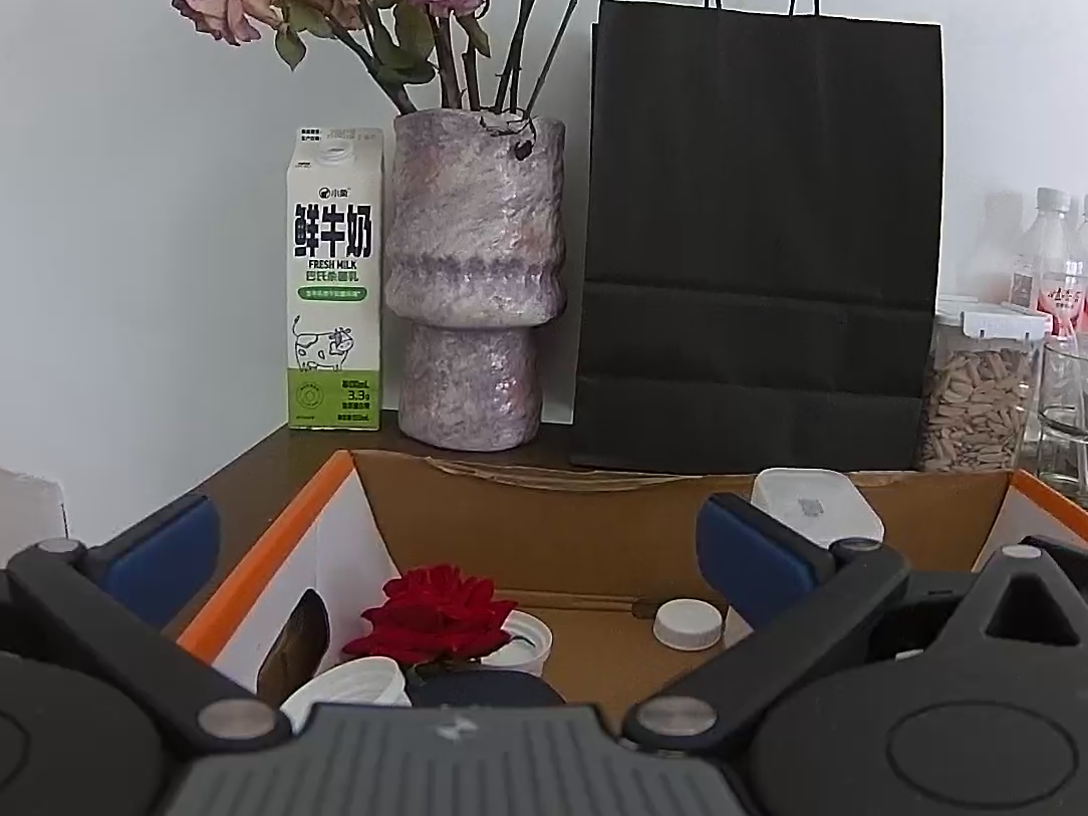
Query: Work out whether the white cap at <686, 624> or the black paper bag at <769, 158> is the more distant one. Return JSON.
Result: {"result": "black paper bag"}
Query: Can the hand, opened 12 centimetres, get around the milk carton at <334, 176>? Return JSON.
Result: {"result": true}
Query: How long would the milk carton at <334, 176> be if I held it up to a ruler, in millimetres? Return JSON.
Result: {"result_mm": 233}
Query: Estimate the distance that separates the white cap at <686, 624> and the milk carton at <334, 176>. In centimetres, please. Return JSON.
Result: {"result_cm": 40.0}
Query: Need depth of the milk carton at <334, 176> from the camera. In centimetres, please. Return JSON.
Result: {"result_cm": 55.2}
